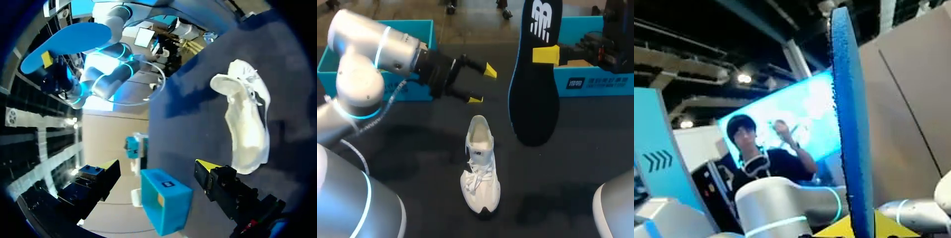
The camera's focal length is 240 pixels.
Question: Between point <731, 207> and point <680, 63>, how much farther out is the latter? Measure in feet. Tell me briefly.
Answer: Roughly 8.2 ft.

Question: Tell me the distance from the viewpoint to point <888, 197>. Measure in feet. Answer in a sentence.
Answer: The camera is 6.5 ft from point <888, 197>.

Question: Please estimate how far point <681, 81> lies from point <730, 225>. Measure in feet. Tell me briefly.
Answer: ~14.8 ft

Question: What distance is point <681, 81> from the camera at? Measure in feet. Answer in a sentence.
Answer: Point <681, 81> sits about 19.0 ft away.

